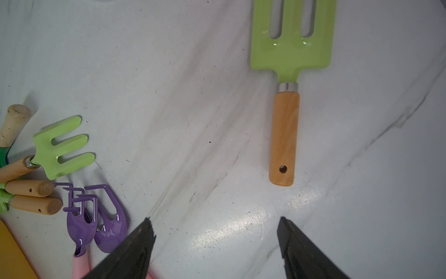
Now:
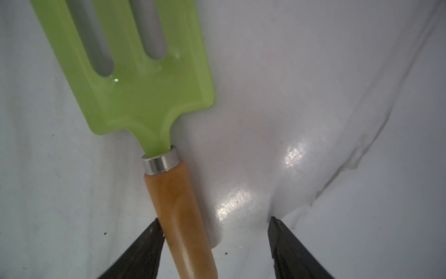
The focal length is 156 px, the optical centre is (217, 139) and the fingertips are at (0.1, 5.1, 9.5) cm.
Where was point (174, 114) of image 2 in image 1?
[303, 65]
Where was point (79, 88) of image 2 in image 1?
[256, 42]
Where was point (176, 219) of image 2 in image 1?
[291, 121]
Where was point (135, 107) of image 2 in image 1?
[282, 58]
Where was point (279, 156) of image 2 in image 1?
[353, 112]
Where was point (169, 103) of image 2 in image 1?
[302, 59]
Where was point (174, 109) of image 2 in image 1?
[304, 62]
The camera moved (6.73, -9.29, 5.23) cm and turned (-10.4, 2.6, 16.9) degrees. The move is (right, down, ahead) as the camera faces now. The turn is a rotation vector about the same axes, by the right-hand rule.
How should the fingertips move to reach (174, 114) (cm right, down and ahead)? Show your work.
In image 1: (303, 65)
Lens distortion: small
Corrected for the turn = (303, 65) rotated by (10.4, -2.6, -16.9) degrees = (272, 5)
Parallax in y = 5 - 114 = -109 px
Pixels from centre = 5 - 139 = -134 px
Depth = (focal length · move down - pixels from centre · move ahead) / parallax = (156 · (-9.29) - (-134) · 5.23) / (-109) = (-1449.24 - (-700.82)) / (-109) = -748.42 / (-109) = 6.9 cm
Right of the camera = (x - centre x) · depth / focal length = (174 - 217) · 6.9 / 156 = -1.9 cm
Down from the camera = (y - centre y) · depth / focal length = (114 - 139) · 6.9 / 156 = -1.1 cm
From the fingertips = (right, down, depth) - fingertips = (-1.9, -1.1, 6.9) - (0.1, 5.1, 9.5) = (-2.0, -6.2, -2.6) cm
Between the fingers? no
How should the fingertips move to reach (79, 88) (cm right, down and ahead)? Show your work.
In image 1: (256, 42)
Lens distortion: small
Corrected for the turn = (256, 42) rotated by (10.4, -2.6, -16.9) degrees = (215, -9)
Parallax in x = 215 - 79 = 136 px
Pixels from centre = 215 - 217 = -2 px
Depth = (focal length · move right - pixels from centre · move ahead) / parallax = (156 · 6.73 - (-2) · 5.23) / 136 = (1049.88 - (-10.46)) / 136 = 1060.34 / 136 = 7.8 cm
Right of the camera = (x - centre x) · depth / focal length = (79 - 217) · 7.8 / 156 = -6.9 cm
Down from the camera = (y - centre y) · depth / focal length = (88 - 139) · 7.8 / 156 = -2.6 cm
From the fingertips = (right, down, depth) - fingertips = (-6.9, -2.6, 7.8) - (0.1, 5.1, 9.5) = (-7.0, -7.7, -1.7) cm
Between the fingers? no
